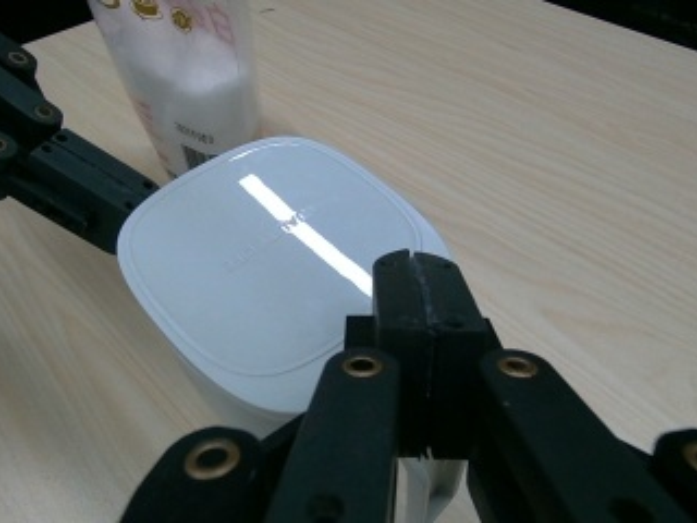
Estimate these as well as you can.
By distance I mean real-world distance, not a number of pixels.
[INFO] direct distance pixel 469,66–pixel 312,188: 13.0 in
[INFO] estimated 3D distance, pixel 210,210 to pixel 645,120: 14.3 in
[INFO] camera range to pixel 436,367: 3.0 in
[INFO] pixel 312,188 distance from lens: 5.4 in
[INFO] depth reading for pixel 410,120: 14.2 in
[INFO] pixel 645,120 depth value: 14.0 in
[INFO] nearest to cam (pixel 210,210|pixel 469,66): pixel 210,210
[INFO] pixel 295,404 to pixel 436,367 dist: 1.2 in
